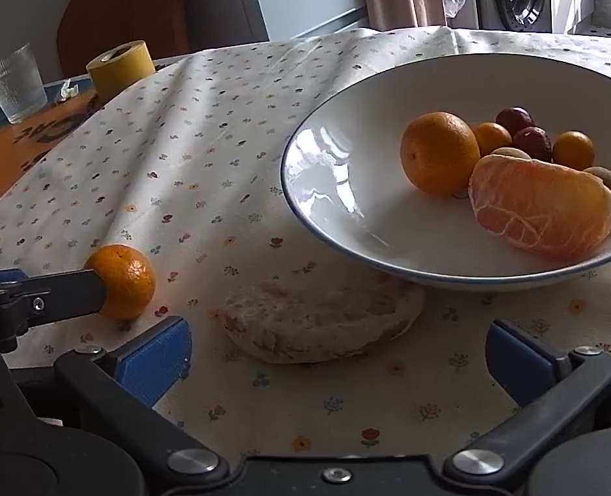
From the lens, the point at <6, 222> is about 36.1 cm away.
From the lens, the point at <108, 457> is about 5.8 cm away.
From the lens, the point at <500, 119> is about 25.6 cm away.
